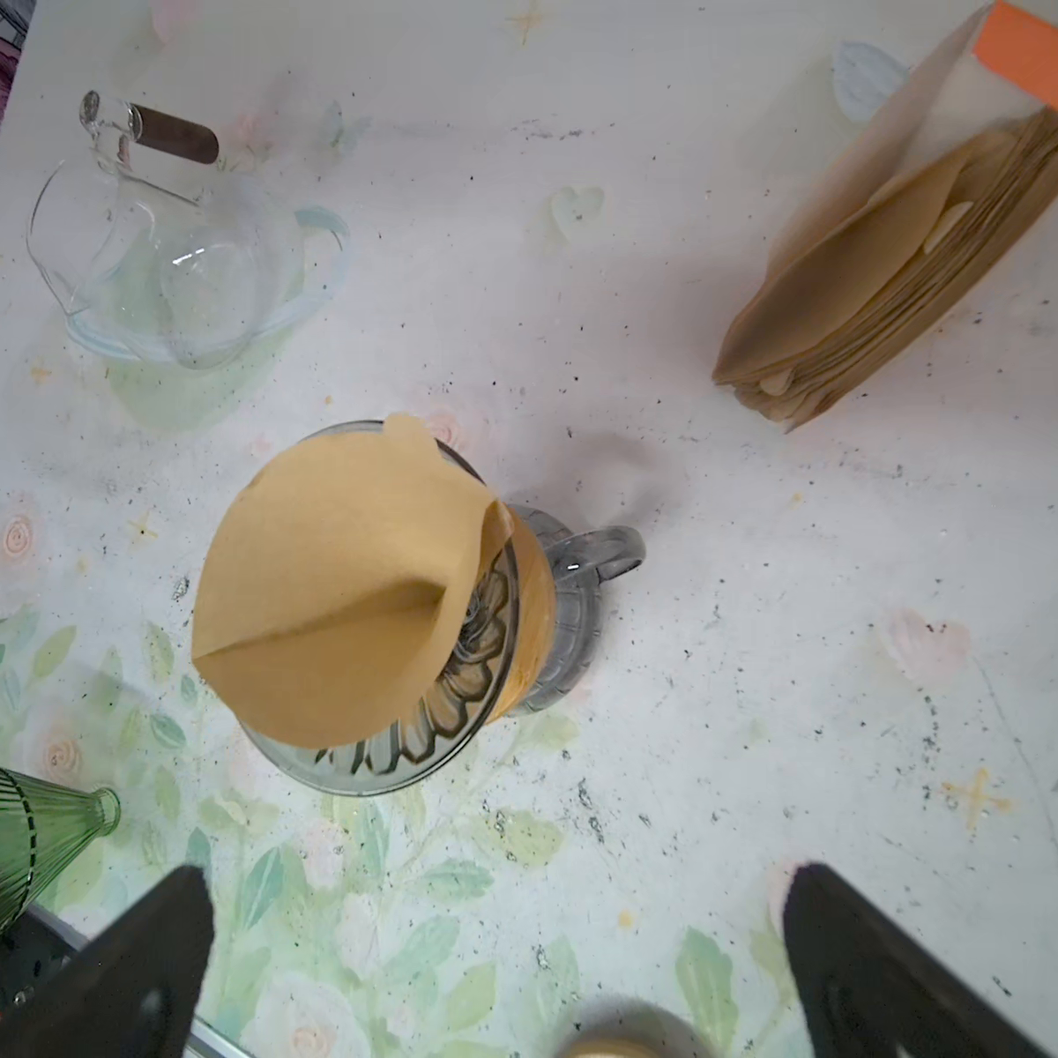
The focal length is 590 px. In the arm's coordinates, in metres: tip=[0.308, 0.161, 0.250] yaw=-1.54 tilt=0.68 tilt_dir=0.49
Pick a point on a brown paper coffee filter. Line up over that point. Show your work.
Brown paper coffee filter: pixel (359, 538)
Where the gripper would land: (644, 718)
Gap right in the picture ≈ -0.082 m
Gap up in the picture ≈ 0.073 m
Picture right, in the arm's axes = (cos(yaw), sin(yaw)) = (cos(-1.54), sin(-1.54)) = (0.031, -1.000)
Picture up, in the arm's axes = (-sin(yaw), cos(yaw)) = (1.000, 0.031)
Move = gap right * picture right + gap up * picture up = -0.082 * (0.031, -1.000) + 0.073 * (1.000, 0.031) = (0.070, 0.084) m
Goal = tip + move = (0.308, 0.161) + (0.070, 0.084) = (0.378, 0.245) m
Distance to move = sqrt(0.070^2 + 0.084^2) = 0.109 m
Already lined up (within 0.02 m)? 0.109 >= 0.02, so no
